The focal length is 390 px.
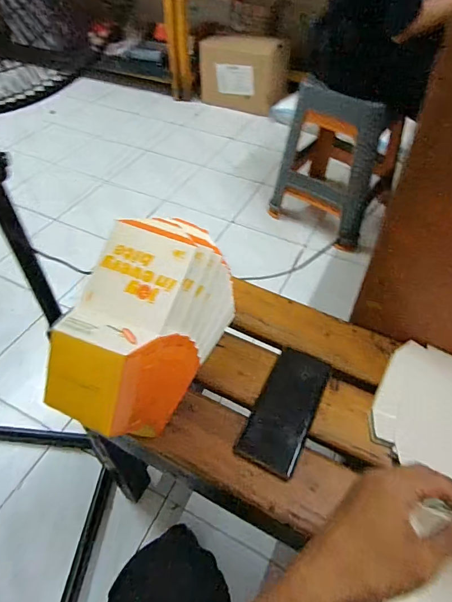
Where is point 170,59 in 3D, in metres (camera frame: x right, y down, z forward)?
(-0.319, -1.404, 2.147)

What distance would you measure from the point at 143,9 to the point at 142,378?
7.381ft

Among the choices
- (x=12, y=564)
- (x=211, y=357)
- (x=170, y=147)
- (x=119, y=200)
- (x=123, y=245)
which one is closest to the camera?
(x=123, y=245)

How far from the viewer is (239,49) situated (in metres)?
2.01

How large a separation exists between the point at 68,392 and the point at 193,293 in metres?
0.17

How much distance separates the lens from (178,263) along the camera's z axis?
444 millimetres

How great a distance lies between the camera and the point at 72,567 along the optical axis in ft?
2.69

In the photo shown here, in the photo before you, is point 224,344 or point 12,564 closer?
point 224,344

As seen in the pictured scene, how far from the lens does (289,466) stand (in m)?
0.50

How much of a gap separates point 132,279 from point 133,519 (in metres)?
0.66

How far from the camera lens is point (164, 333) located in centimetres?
44.1

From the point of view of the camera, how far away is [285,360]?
581 mm

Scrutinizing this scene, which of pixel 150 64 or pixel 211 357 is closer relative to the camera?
pixel 211 357

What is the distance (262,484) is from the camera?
1.615ft

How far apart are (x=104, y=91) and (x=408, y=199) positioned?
1890mm

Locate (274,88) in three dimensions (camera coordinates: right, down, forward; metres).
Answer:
(0.266, -1.167, 2.024)

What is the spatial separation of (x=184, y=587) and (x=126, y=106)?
2127mm

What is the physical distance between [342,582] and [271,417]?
0.25m

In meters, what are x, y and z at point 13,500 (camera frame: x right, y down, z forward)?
(-0.466, 0.431, 0.938)

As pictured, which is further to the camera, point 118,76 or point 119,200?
point 118,76

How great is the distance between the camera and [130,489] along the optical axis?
0.91m

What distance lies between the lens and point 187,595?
0.45m

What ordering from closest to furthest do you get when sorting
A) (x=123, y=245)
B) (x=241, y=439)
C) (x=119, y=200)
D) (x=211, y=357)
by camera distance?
(x=123, y=245) < (x=241, y=439) < (x=211, y=357) < (x=119, y=200)
